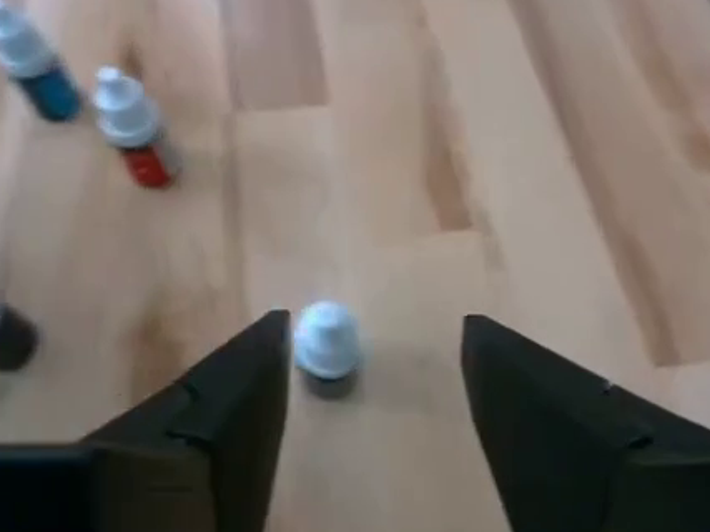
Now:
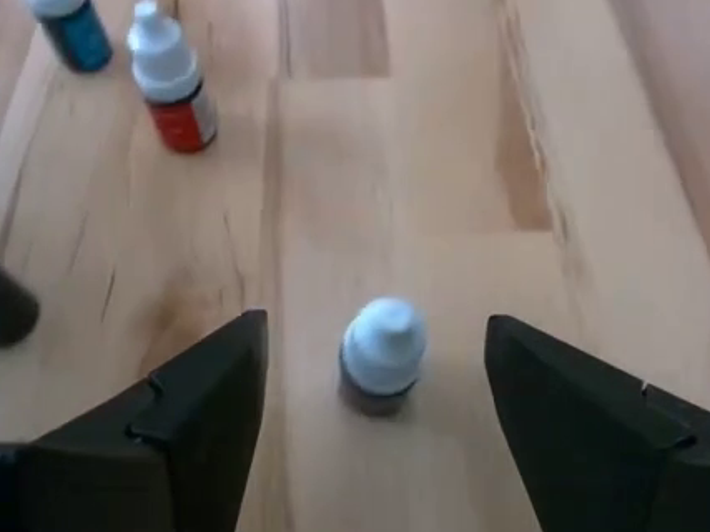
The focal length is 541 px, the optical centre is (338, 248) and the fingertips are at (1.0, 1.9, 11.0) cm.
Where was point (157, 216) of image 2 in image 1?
[134, 246]
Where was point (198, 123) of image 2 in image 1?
[162, 163]
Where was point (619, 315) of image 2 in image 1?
[532, 297]
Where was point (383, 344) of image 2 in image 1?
[325, 336]
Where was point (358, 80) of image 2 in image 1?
[300, 110]
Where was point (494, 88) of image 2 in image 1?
[419, 107]
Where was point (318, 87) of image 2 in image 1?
[267, 119]
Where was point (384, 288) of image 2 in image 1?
[335, 292]
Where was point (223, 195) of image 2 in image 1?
[190, 222]
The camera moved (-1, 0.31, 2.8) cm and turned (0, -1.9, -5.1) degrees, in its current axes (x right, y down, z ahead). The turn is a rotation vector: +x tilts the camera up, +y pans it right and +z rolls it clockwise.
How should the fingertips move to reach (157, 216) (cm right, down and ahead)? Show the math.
In image 1: (134, 246)
Lens distortion: small
With the camera's turn undone = (134, 246) rotated by (0, 1.9, 5.1) degrees = (155, 229)
Shift in y = 229 - 216 = 13 px
Pixels from centre = 229 - 248 = -19 px
Depth = (focal length × move down - pixels from centre × move ahead) / shift = (541 × 0.31 - (-19) × 2.8) / 13 = (167.71 - (-53.2)) / 13 = 220.91 / 13 = 17.0 cm
Right of the camera = (x - centre x) × depth / focal length = (157 - 338) × 17.0 / 541 = -5.7 cm
Down from the camera = (y - centre y) × depth / focal length = (216 - 248) × 17.0 / 541 = -1.0 cm
From the fingertips = (right, down, depth) - fingertips = (-5.7, -1.0, 17.0) - (1.0, 1.9, 11.0) = (-6.7, -2.9, 6.0) cm
Between the fingers? no
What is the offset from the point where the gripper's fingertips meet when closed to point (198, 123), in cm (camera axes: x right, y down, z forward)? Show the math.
In image 1: (162, 163)
Lens distortion: small
With the camera's turn undone = (162, 163) rotated by (0, 1.9, 5.1) degrees = (190, 149)
Shift in y = 149 - 123 = 26 px
Pixels from centre = 149 - 248 = -99 px
Depth = (focal length × move down - pixels from centre × move ahead) / shift = (541 × 0.31 - (-99) × 2.8) / 26 = (167.71 - (-277.2)) / 26 = 444.91 / 26 = 17.1 cm
Right of the camera = (x - centre x) × depth / focal length = (198 - 338) × 17.1 / 541 = -4.4 cm
Down from the camera = (y - centre y) × depth / focal length = (123 - 248) × 17.1 / 541 = -4.0 cm
From the fingertips = (right, down, depth) - fingertips = (-4.4, -4.0, 17.1) - (1.0, 1.9, 11.0) = (-5.4, -5.9, 6.1) cm
Between the fingers? no
